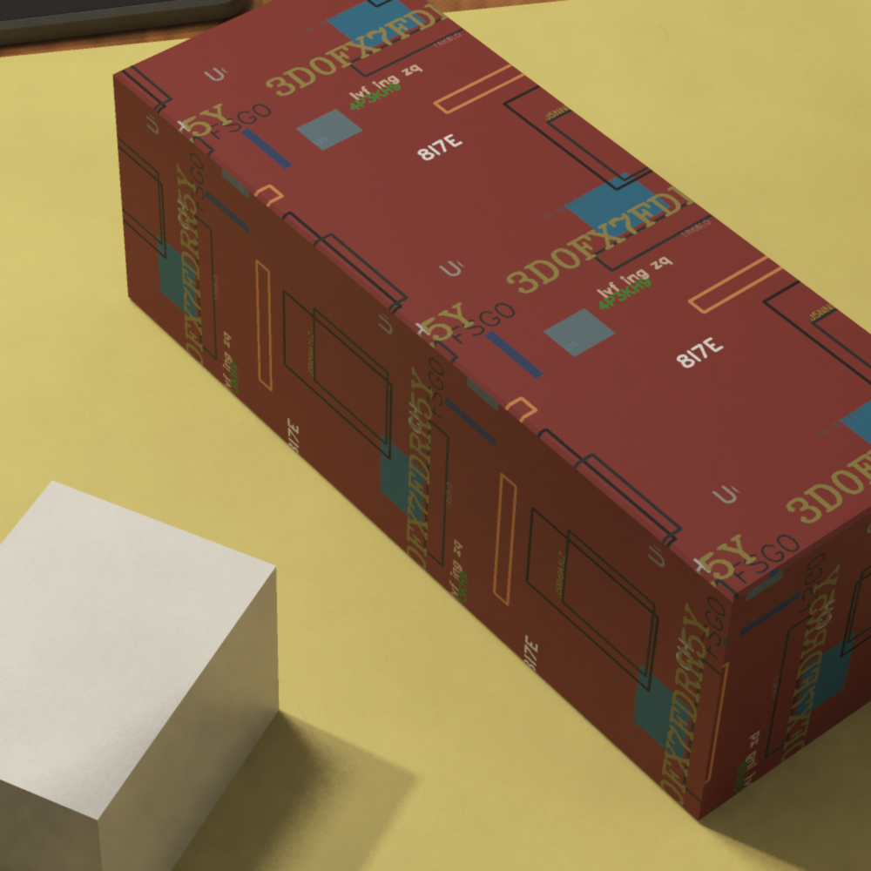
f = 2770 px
The picture puts the spot at (127,107) at a depth of sixty-three centimetres.
From the lens, the spot at (191,108) is about sixty-two centimetres away.
As the crow flies, the spot at (559,263) to the spot at (246,236) is seven centimetres.
Measured point to point, the spot at (665,301) and the spot at (33,736) are sixteen centimetres apart.
The spot at (246,236) lies at roughly sixty-one centimetres from the camera.
